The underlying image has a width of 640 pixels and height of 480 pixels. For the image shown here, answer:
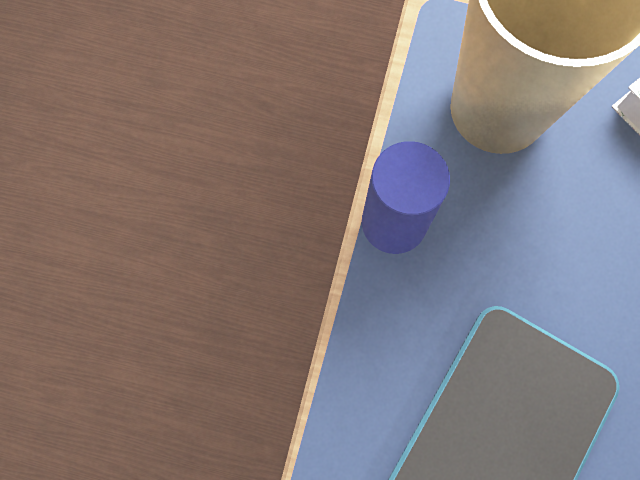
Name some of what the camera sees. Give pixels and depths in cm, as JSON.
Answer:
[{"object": "cylinder", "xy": [404, 196], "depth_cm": 32.1}]

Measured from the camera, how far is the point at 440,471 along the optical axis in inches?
13.64

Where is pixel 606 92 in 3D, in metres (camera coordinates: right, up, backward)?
(0.155, 0.080, -0.408)

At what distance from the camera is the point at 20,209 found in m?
1.133

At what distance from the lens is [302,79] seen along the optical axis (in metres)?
1.196

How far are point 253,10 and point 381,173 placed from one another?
0.978 metres

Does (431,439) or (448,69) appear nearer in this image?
(431,439)

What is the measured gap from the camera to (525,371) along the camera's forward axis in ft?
1.178

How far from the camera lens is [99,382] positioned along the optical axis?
1066 millimetres

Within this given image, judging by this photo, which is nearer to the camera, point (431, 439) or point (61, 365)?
point (431, 439)

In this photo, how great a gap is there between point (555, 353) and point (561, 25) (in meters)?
0.157

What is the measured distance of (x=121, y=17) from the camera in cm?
122.2

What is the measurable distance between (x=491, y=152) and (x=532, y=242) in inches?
2.06

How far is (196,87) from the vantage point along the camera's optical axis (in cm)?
119.0

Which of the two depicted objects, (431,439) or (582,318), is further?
(582,318)

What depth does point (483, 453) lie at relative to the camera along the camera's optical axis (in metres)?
0.349

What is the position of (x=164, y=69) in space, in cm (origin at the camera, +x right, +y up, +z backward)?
(-24.7, 27.1, -119.8)

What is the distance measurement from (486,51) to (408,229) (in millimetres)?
84
